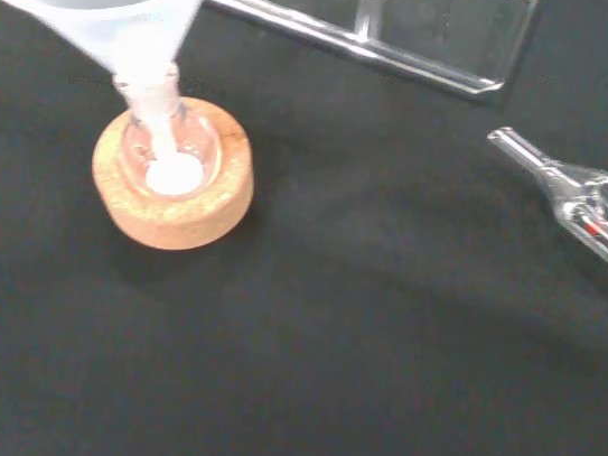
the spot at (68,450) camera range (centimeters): 30.8
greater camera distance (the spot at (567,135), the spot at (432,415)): spot at (567,135)
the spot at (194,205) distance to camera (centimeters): 33.9
